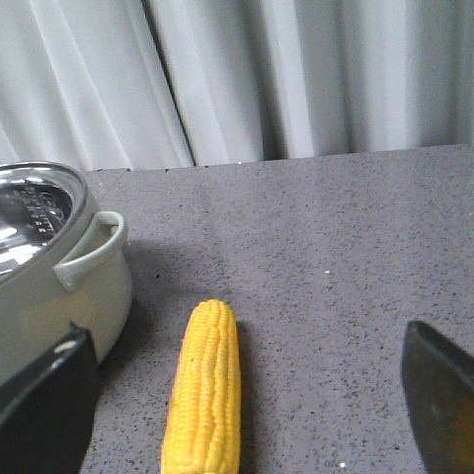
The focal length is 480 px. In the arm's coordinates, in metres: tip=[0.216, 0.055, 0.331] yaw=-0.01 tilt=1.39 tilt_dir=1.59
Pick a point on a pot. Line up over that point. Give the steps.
Pot: pixel (5, 276)
Going straight down, the gripper lands: below the picture
Error right in the picture ≈ -0.174 m
Error up in the picture ≈ 0.178 m
Picture right, in the arm's axes = (cos(yaw), sin(yaw)) = (cos(-0.01), sin(-0.01)) = (1.000, -0.010)
Picture up, in the arm's axes = (-sin(yaw), cos(yaw)) = (0.010, 1.000)
Move = error right · picture right + error up · picture up = -0.174 · (1.000, -0.010) + 0.178 · (0.010, 1.000) = (-0.172, 0.180) m
Target = tip + move = (0.216, 0.055) + (-0.172, 0.180) = (0.044, 0.235) m
Length of the move = √((-0.172)² + 0.180²) = 0.249 m
Lined up to begin with (within 0.02 m)? 0.249 ≥ 0.02, so no
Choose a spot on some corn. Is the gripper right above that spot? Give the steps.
Corn: pixel (204, 390)
Going straight down, the gripper lands: below the picture
Error right in the picture ≈ -0.058 m
Error up in the picture ≈ 0.135 m
Picture right, in the arm's axes = (cos(yaw), sin(yaw)) = (cos(-0.01), sin(-0.01)) = (1.000, -0.010)
Picture up, in the arm's axes = (-sin(yaw), cos(yaw)) = (0.010, 1.000)
Move = error right · picture right + error up · picture up = -0.058 · (1.000, -0.010) + 0.135 · (0.010, 1.000) = (-0.057, 0.136) m
Target = tip + move = (0.216, 0.055) + (-0.057, 0.136) = (0.159, 0.191) m
Length of the move = √((-0.057)² + 0.136²) = 0.147 m
Lined up (within 0.02 m)? 0.147 ≥ 0.02, so no
